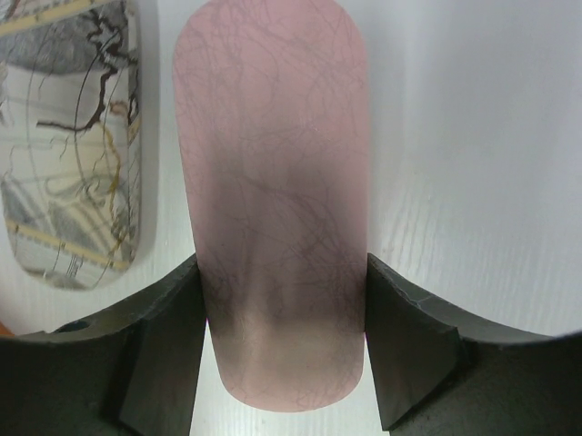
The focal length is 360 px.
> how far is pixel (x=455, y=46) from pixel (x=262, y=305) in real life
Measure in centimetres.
14.9
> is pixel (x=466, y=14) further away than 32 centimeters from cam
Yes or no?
no
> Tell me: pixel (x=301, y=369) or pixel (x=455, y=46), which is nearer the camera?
pixel (x=301, y=369)
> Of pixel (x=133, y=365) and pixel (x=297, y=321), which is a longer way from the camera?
pixel (x=297, y=321)
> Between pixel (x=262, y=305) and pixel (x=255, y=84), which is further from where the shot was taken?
pixel (x=262, y=305)
